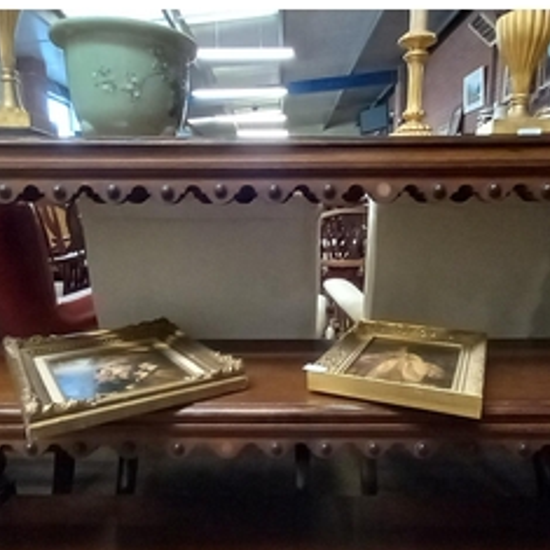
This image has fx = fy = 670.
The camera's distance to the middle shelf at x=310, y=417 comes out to 1.022 m.
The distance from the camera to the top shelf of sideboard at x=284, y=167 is 0.994 m.
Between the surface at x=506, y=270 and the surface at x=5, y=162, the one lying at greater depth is the surface at x=506, y=270.
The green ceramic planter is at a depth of 1.087 m.
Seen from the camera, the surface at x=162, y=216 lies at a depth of 1.409 m.
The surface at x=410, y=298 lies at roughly 1.472 m from the camera.
